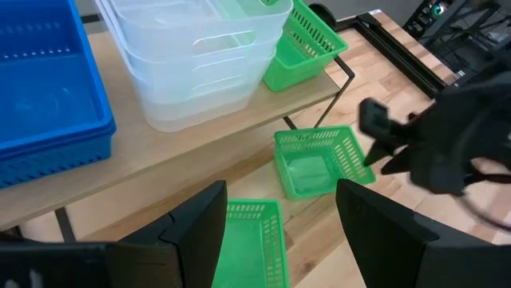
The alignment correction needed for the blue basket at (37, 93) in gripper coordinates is 21.7 centimetres to the left and 2.1 centimetres up.
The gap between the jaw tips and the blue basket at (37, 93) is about 26.2 centimetres.
